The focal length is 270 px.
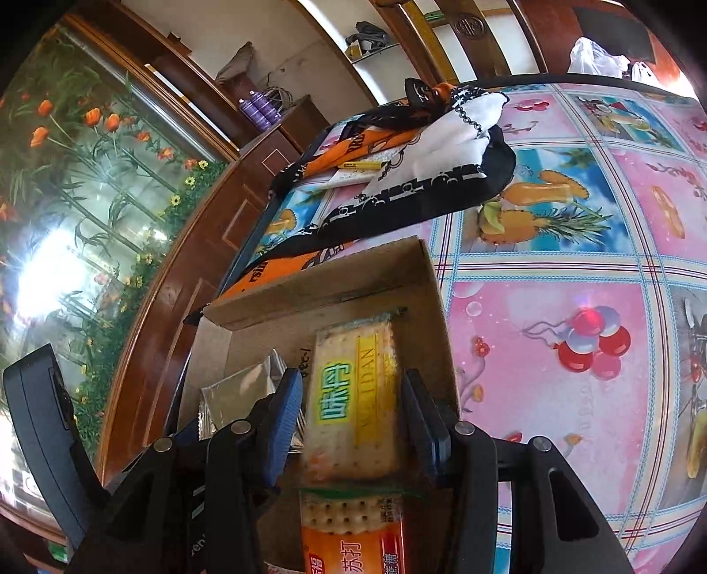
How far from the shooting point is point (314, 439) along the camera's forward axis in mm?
120

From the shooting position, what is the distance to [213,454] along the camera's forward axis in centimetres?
6.3

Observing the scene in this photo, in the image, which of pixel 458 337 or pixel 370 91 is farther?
pixel 370 91

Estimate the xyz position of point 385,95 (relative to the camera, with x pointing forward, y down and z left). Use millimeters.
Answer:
(1043, -1042, -184)

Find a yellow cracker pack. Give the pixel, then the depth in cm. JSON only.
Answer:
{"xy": [354, 398], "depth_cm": 12.5}

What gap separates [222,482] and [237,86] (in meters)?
1.60

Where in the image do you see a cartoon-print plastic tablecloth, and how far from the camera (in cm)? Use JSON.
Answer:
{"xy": [553, 274], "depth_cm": 12.5}

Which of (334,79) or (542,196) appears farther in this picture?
(334,79)

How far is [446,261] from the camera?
17.3 cm

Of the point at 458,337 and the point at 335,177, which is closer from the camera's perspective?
the point at 458,337

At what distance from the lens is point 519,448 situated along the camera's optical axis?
0.07m

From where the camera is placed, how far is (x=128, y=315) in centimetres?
71.1

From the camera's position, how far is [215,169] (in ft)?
3.28

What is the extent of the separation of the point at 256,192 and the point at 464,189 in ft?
3.86

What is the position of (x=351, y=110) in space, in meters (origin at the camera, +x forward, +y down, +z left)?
(1.225, -1.078, -0.014)

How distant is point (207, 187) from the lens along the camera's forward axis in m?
0.97

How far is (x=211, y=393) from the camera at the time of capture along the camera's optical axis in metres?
0.17

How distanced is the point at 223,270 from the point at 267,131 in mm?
701

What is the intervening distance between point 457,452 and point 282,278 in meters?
0.15
